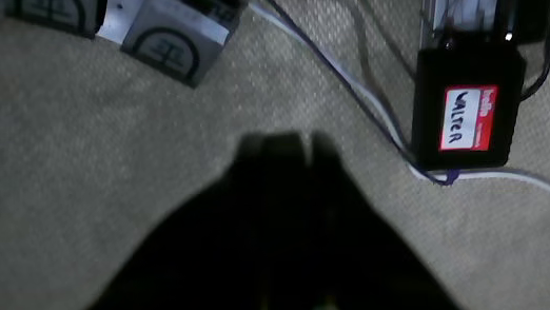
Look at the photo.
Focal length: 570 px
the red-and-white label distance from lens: 55.3 cm
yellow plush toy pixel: Not in the image
